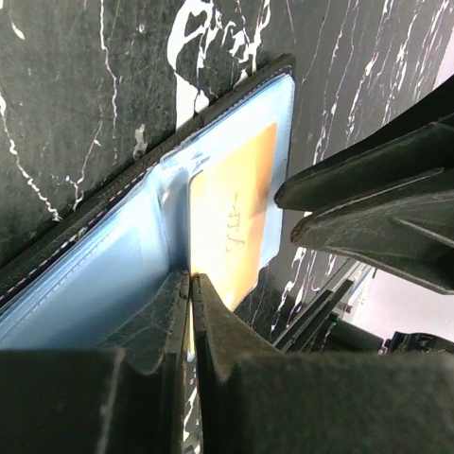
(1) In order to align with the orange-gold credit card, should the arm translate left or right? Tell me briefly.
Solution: Easy: right.
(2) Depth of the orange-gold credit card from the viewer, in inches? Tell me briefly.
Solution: 5.9 inches or so.
